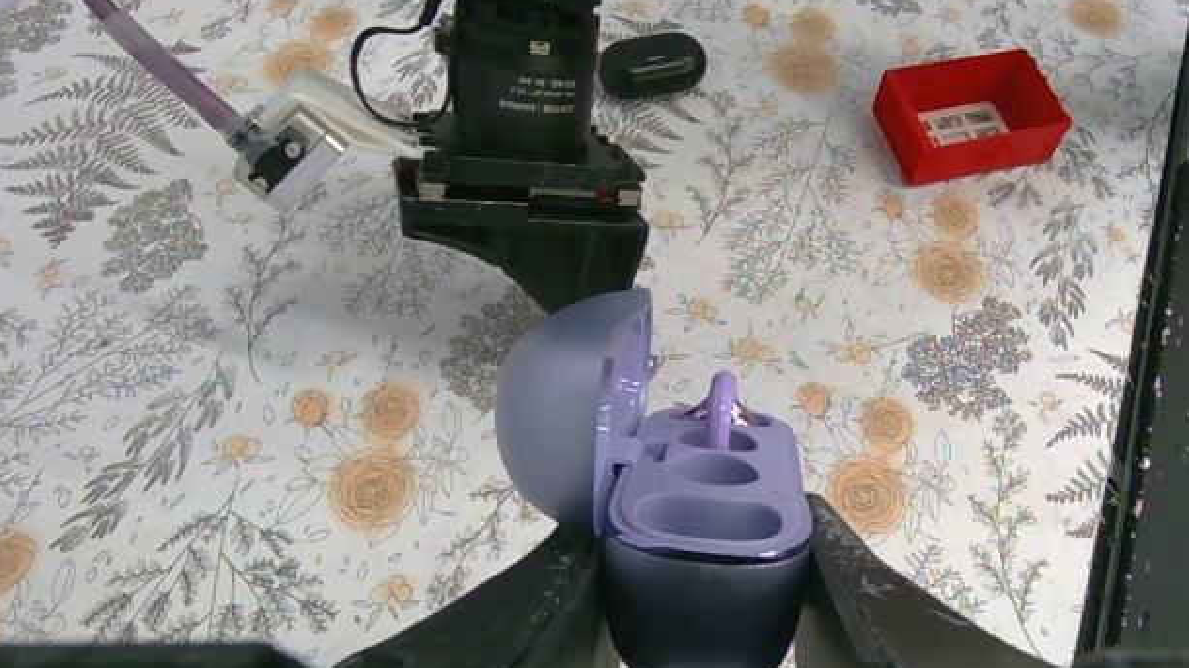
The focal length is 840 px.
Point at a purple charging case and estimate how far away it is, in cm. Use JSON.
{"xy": [671, 480], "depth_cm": 11.7}
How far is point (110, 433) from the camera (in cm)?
39.9
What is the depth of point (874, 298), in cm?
46.5
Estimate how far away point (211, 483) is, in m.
0.392
